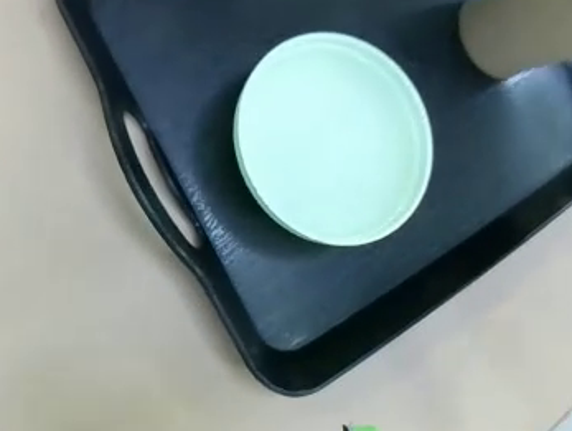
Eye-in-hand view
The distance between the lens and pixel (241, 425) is 332 millimetres.
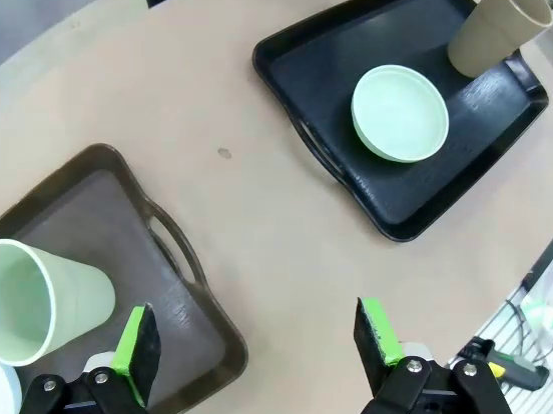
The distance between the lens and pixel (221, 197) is 403 millimetres.
